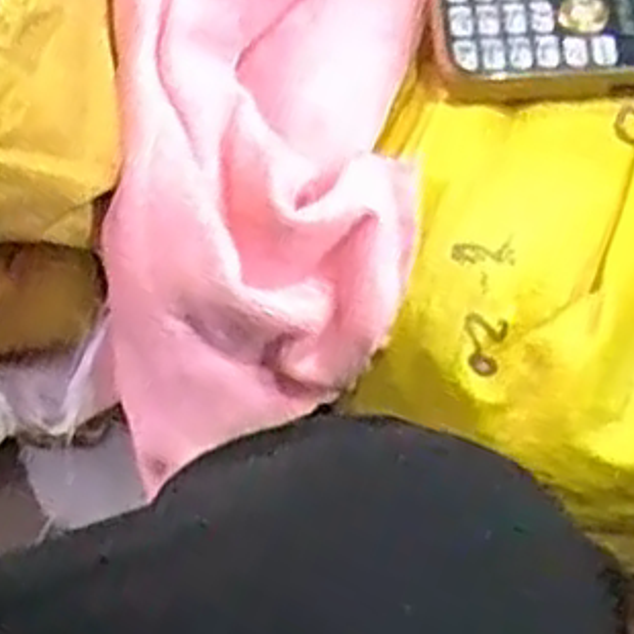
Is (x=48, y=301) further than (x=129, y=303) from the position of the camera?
Yes

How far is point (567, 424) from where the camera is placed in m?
0.474

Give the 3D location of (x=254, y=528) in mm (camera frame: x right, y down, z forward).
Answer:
(-19, 64, 402)

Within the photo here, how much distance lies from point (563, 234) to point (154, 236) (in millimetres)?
165

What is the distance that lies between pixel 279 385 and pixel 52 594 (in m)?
0.160

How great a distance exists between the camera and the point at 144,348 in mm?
513

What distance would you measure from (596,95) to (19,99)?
0.243 m

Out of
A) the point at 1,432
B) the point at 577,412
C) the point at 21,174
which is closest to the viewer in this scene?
the point at 21,174

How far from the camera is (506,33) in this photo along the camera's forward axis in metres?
0.516

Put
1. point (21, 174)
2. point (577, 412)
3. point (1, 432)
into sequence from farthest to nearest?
point (1, 432) > point (577, 412) > point (21, 174)

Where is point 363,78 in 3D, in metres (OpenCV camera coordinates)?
(0.018, -0.095, 0.522)

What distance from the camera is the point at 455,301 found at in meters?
0.494

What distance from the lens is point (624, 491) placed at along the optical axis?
0.485 m

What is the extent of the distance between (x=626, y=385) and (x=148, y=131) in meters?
0.196

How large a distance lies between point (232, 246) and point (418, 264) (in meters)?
0.070

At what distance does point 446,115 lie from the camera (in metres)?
0.526

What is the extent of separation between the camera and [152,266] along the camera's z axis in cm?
48.7

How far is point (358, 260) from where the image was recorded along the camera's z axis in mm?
498

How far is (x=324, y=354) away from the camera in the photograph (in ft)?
1.687

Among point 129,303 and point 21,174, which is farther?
point 129,303

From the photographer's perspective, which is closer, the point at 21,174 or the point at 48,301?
the point at 21,174

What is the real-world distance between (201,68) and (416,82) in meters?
0.092

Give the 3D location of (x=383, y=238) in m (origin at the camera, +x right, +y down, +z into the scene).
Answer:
(0.025, -0.030, 0.495)
